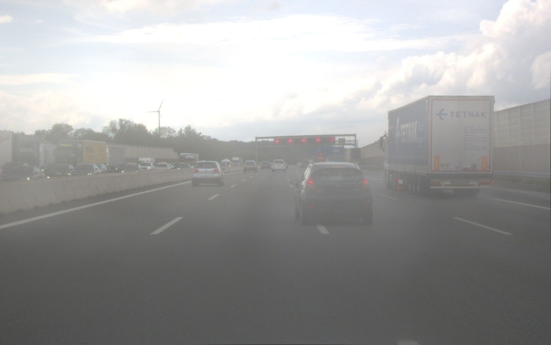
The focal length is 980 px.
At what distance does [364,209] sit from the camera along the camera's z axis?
21.0m

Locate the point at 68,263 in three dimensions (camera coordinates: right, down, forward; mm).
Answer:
(-3051, 1397, 14609)

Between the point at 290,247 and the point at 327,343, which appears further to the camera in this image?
the point at 290,247

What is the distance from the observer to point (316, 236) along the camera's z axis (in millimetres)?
19983

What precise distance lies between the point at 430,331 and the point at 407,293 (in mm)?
2533

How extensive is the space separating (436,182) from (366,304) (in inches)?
1168

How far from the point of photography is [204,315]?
9.57 metres

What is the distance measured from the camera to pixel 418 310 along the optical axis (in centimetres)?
1005

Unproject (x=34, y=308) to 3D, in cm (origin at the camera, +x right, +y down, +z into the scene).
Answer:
(-245, 141, 1005)

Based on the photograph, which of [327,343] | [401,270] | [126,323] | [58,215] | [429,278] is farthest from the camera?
[58,215]

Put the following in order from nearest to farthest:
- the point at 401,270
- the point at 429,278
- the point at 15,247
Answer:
the point at 429,278 → the point at 401,270 → the point at 15,247

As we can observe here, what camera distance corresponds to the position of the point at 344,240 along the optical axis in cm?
1850

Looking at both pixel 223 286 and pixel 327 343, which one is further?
pixel 223 286

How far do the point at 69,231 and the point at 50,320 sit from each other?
1127 centimetres

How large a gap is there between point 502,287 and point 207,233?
925 cm

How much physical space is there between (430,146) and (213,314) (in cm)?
3148

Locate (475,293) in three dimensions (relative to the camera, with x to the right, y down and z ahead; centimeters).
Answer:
(227, 140, 1110)

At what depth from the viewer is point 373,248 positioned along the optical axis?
17065 mm

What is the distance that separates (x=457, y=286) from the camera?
483 inches

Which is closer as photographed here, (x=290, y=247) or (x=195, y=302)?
(x=195, y=302)

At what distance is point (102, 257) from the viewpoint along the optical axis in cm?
1536

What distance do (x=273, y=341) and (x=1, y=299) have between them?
3949mm

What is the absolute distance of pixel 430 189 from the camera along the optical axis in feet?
133
